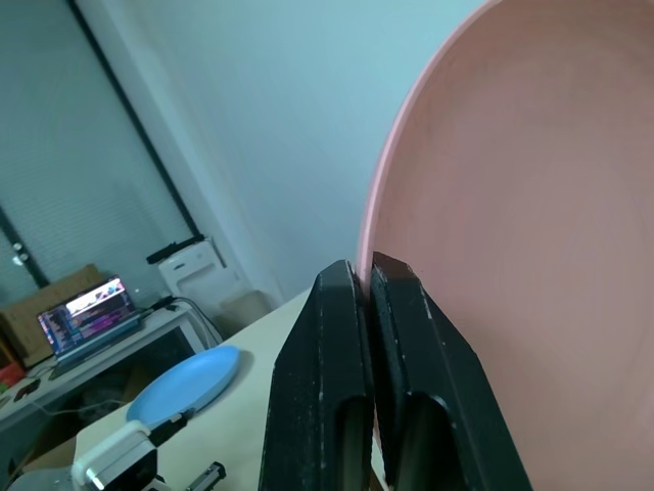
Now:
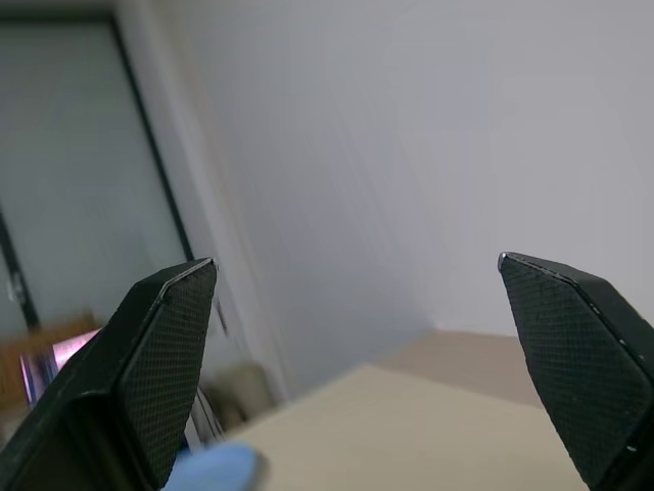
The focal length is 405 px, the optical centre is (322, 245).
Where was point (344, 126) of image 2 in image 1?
[294, 42]
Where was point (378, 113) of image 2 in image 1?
[324, 23]
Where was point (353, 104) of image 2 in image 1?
[299, 18]
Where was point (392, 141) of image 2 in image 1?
[342, 52]
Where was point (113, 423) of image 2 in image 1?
on the gripper
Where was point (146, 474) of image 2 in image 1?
on the gripper
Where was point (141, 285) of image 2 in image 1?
on the gripper
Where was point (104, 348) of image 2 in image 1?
on the gripper
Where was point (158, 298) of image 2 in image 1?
on the gripper
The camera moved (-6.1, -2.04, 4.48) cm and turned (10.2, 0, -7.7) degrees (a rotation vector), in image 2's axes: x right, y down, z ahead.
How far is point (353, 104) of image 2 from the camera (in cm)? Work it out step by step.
In image 1: (299, 18)
Lens distortion: small
Without the rotation = (299, 18) rotated by (-10.2, 0, 7.7) degrees = (324, 104)
Disparity in x = 324 − 353 = -29 px
Pixels from centre = 324 − 322 = 2 px
Depth = (focal length × move right − pixels from centre × move ahead) / disparity = (405 × (-6.1) − 2 × 4.48) / (-29) = (-2470.5 − 8.96) / (-29) = -2479.46 / (-29) = 85.5 cm
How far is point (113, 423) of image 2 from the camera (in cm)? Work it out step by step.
In image 1: it moves with the camera, so can't triangulate
Estimated depth ≈ 5.6 cm
